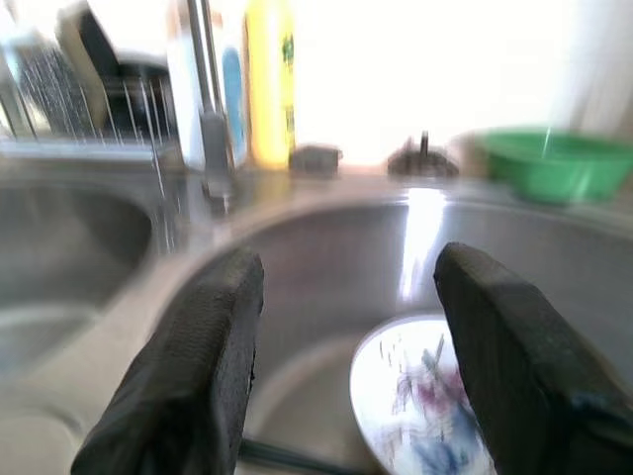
From where the picture was taken, the point at x=406, y=354 is about 366 mm away.
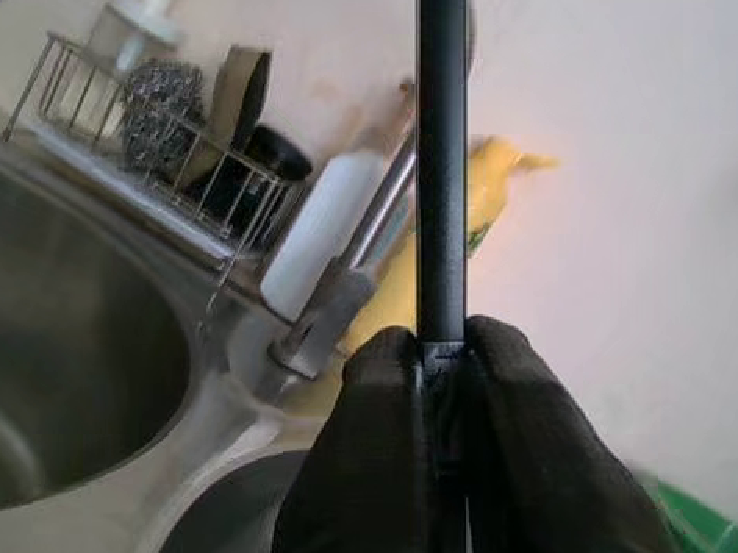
From where the picture was taken, the point at x=684, y=47 is about 457 mm away.
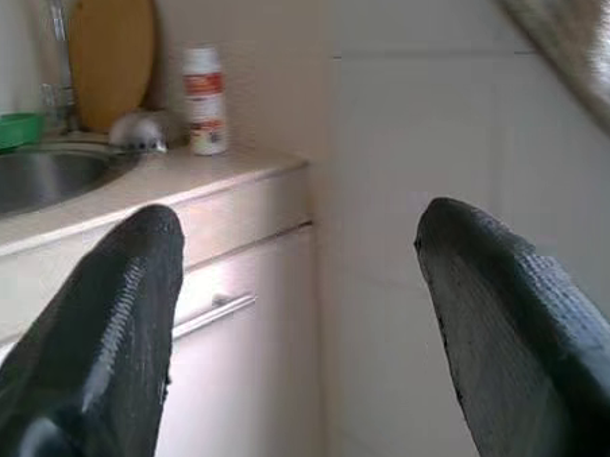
From where the picture was taken, the point at x=23, y=299 is about 443 mm away.
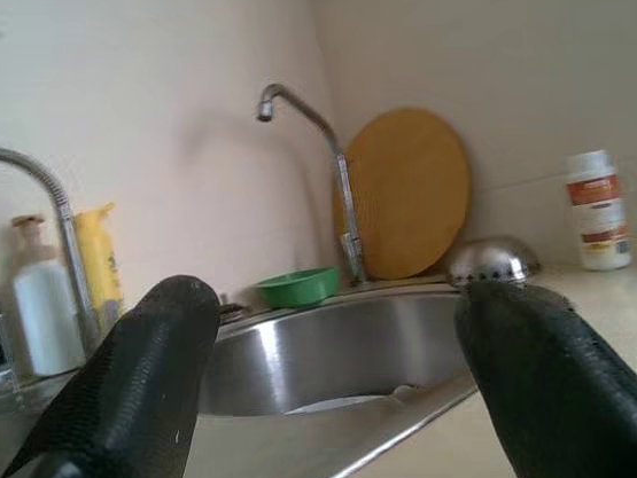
From where the picture was taken, the point at x=336, y=149 is about 793 mm away.
